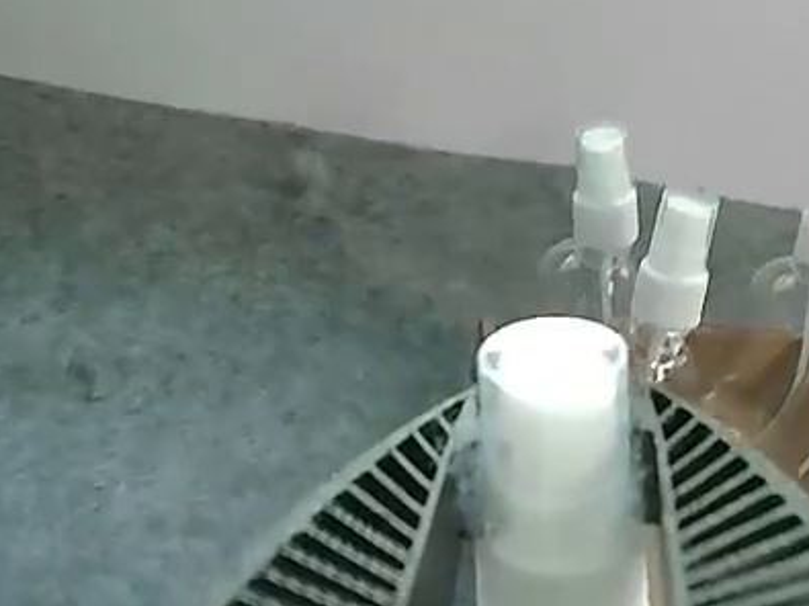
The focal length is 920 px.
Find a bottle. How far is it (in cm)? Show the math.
Pixel: (670, 289)
Edge pixels: (635, 281), (705, 296)
Apparent span = sqrt((705 - 635)^2 + (296 - 281)^2) = 72 px
Actual span: about 2.3 cm
Depth = focal length * actual span / apparent span = 920 * 2.3 / 72 = 29.4 cm
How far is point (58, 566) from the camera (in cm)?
29.5
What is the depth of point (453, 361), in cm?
40.2
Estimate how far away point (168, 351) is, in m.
0.369
